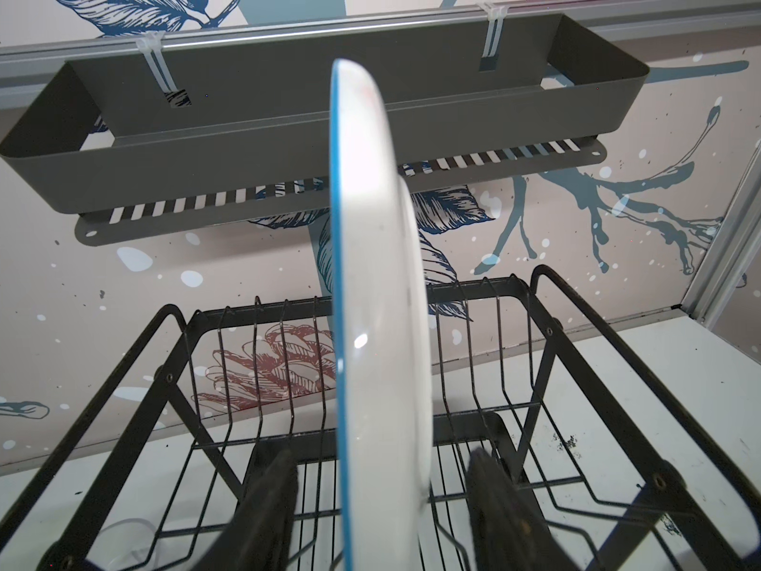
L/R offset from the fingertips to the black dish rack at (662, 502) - right 0.128 m
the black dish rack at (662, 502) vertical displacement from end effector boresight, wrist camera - down 0.060 m
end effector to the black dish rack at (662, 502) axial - 0.023 m
